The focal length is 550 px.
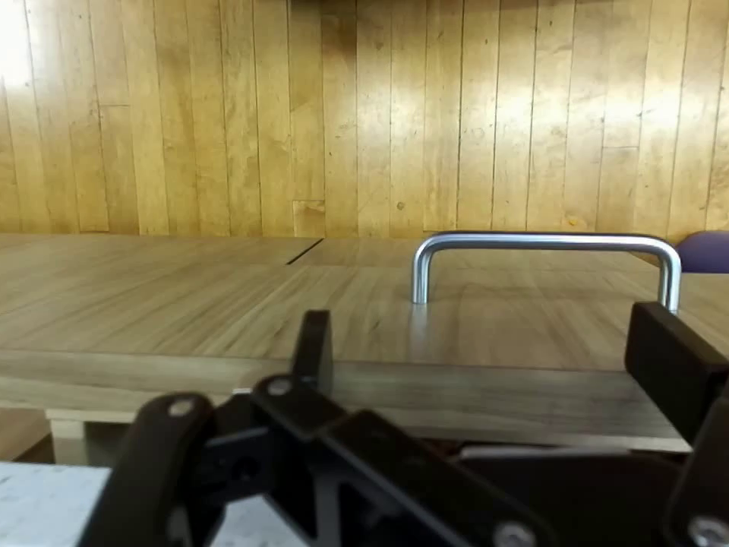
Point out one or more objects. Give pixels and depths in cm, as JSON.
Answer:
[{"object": "handle", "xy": [546, 241], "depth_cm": 22.3}]

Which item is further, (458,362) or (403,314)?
(403,314)

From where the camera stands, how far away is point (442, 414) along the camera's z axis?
170 millimetres

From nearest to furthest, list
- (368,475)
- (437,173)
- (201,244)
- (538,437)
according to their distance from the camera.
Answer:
(368,475) < (538,437) < (201,244) < (437,173)

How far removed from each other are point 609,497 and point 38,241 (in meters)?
0.977

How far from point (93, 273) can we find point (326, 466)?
0.614 meters

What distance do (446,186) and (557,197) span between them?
0.188 meters

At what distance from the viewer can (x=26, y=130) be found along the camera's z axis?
39.94 inches

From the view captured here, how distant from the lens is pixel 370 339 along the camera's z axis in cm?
19.2

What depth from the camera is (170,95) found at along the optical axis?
0.970 metres

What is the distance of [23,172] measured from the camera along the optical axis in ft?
3.384

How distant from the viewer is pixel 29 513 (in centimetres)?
15.0

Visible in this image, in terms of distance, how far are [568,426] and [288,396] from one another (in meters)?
0.097

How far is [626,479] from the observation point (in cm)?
8.8

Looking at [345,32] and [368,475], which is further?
[345,32]

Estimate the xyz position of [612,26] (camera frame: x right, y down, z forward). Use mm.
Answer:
(392, -389, 863)

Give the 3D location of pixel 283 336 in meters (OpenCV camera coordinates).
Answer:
(-0.028, 0.022, 0.195)

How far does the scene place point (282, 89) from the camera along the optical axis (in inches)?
37.18
